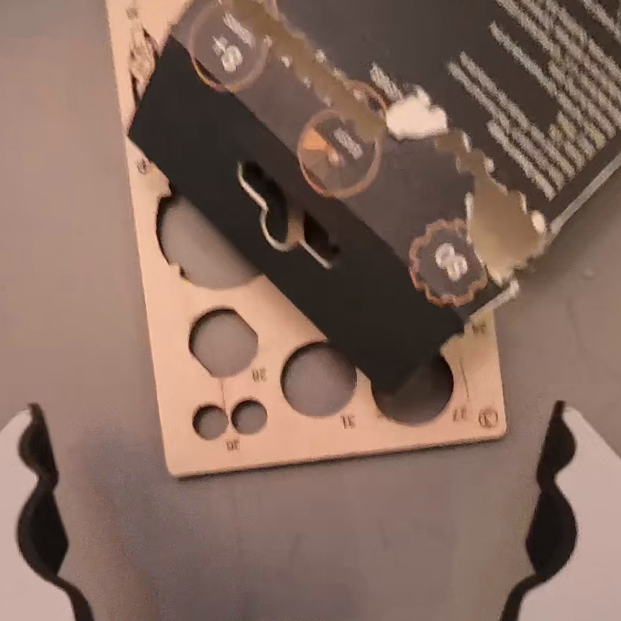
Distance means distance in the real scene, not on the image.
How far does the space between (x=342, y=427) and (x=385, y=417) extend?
0.45 inches

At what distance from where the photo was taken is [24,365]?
160 millimetres

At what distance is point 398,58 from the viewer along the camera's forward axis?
0.474ft

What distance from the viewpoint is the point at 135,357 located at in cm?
15.9

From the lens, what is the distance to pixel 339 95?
0.143 meters

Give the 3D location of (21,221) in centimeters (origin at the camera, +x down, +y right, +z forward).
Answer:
(-2.1, -8.0, 16.9)

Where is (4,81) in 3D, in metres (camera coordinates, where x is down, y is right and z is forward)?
(-0.058, -0.084, 0.178)

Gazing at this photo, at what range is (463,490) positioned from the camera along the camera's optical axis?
0.148 m

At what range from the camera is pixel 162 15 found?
0.586 feet

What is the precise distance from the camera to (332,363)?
15.6 cm

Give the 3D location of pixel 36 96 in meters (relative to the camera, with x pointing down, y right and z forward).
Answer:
(-0.054, -0.076, 0.177)

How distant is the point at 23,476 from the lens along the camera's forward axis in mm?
96

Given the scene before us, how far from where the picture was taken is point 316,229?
150 mm
